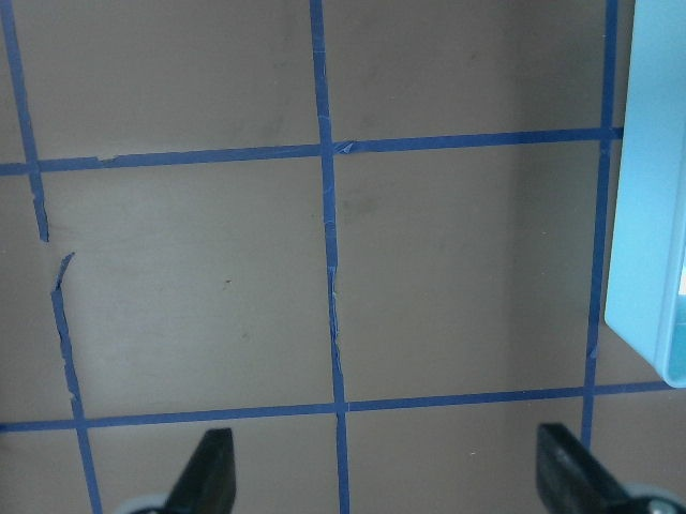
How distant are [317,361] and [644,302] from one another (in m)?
0.279

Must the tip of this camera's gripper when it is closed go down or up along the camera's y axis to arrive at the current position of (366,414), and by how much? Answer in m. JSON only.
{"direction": "down", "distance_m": 0.095}

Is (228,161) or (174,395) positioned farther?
(174,395)

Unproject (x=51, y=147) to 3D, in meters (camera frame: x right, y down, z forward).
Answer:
(-0.245, -0.092, 0.416)

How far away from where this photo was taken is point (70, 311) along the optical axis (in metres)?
0.450

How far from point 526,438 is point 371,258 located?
0.241 metres

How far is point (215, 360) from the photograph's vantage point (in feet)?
1.525

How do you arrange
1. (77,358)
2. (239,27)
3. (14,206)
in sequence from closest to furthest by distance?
(239,27) → (14,206) → (77,358)

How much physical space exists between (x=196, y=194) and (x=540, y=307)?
0.326 m

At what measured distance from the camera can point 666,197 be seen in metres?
0.362

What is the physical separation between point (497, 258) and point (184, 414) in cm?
32.8

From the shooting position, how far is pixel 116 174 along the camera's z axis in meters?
0.423

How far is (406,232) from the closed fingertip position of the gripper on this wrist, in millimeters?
295

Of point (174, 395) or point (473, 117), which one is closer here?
point (473, 117)

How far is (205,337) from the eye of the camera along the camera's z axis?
459mm

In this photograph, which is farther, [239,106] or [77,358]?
[77,358]

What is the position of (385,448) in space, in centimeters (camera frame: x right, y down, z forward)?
(3.9, 18.8, 49.1)

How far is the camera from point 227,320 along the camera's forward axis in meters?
0.456

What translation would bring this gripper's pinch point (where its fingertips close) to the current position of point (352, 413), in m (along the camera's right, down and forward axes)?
(-0.005, 0.094, 0.321)

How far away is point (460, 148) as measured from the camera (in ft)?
1.394

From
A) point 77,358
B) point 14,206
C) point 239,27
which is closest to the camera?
point 239,27

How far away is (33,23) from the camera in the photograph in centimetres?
39.3

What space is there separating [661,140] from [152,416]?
0.494m

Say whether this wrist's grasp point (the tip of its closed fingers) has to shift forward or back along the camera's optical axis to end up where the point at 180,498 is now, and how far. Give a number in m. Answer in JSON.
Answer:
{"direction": "back", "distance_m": 0.050}

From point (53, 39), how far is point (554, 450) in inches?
17.82

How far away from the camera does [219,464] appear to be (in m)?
0.129

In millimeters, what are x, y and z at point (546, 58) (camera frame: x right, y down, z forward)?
(165, -164, 409)
